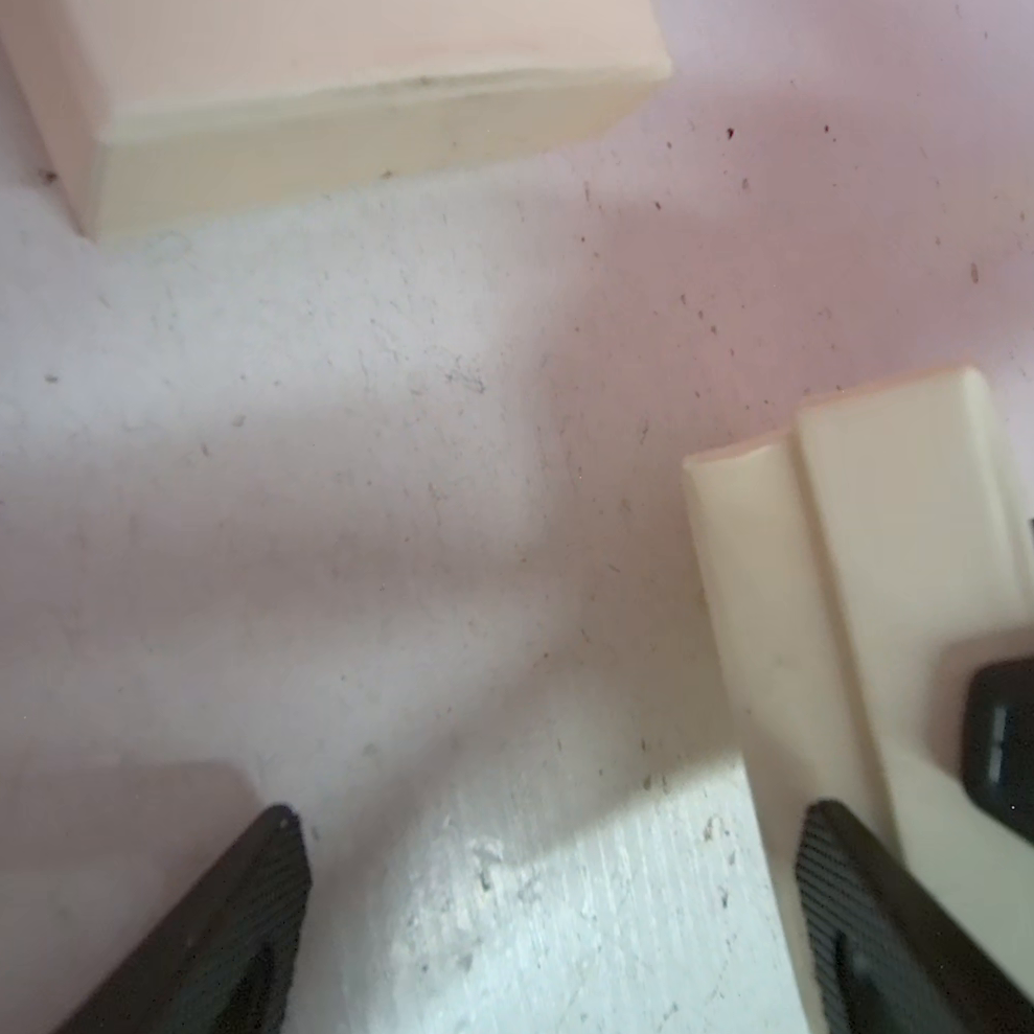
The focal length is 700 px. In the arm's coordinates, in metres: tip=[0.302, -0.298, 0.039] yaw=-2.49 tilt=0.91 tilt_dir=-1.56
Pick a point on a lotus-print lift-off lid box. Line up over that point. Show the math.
Lotus-print lift-off lid box: at (288, 13)
Where the gripper would land: (457, 808)
Error right in the picture: about -0.047 m
Error up in the picture: about 0.090 m
Picture right, in the arm's axes = (cos(yaw), sin(yaw)) = (cos(-2.49), sin(-2.49)) = (-0.795, -0.606)
Picture up, in the arm's axes = (-sin(yaw), cos(yaw)) = (0.606, -0.795)
Move = error right * picture right + error up * picture up = -0.047 * (-0.795, -0.606) + 0.090 * (0.606, -0.795) = (0.092, -0.043) m
New position = tip + move = (0.302, -0.298) + (0.092, -0.043) = (0.394, -0.341) m
Length of the move = sqrt(0.092^2 + (-0.043)^2) = 0.102 m
Already lined up (within 0.02 m)? 0.102 >= 0.02, so no
